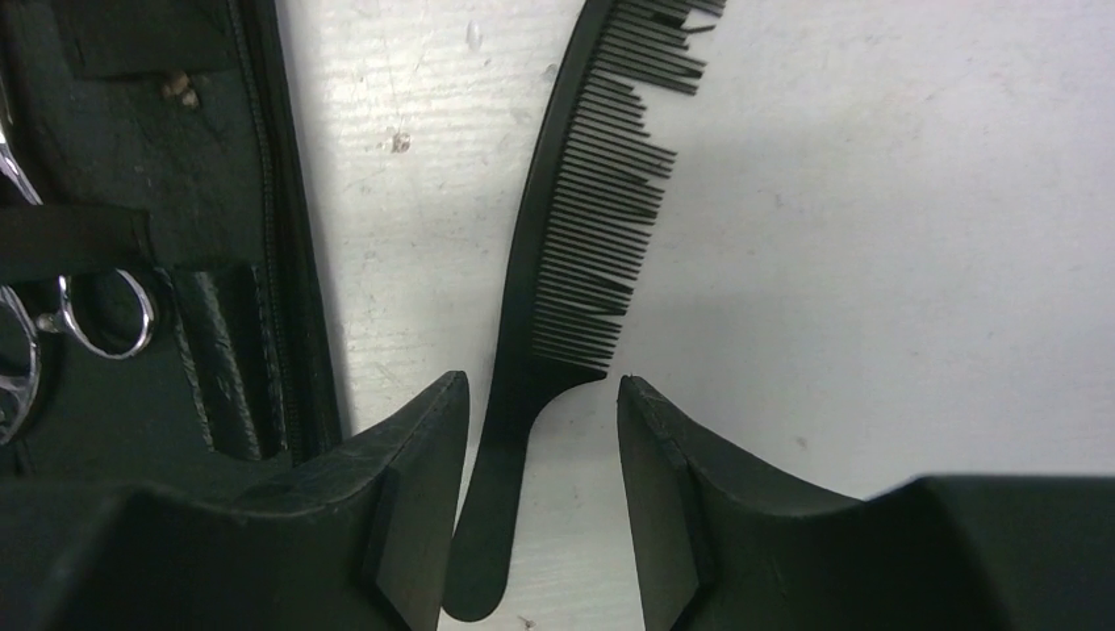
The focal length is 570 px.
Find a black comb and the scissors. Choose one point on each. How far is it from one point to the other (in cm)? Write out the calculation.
Black comb: at (591, 196), depth ≈ 15.4 cm
Scissors: at (47, 322), depth ≈ 14.7 cm
Difference across the image ≈ 14.6 cm
Depth difference = 15.4 − 14.7 = 0.7 cm
Straight-line distance = √(difference across the image² + depth difference²) = √(14.6² + 0.7²) = 14.6 cm
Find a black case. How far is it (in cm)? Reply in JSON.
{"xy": [149, 78], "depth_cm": 13.5}
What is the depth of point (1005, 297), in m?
0.17
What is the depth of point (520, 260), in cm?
15.8
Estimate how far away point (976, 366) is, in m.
0.17
